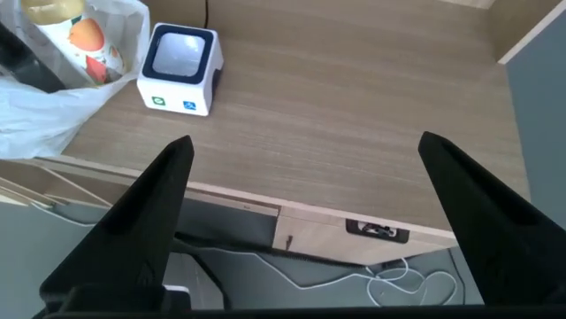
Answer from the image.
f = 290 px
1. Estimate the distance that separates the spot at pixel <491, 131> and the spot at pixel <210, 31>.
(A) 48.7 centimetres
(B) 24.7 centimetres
A
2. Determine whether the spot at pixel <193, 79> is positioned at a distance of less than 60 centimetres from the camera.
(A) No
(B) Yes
B
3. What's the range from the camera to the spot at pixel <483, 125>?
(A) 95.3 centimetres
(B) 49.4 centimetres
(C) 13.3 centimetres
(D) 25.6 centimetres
B
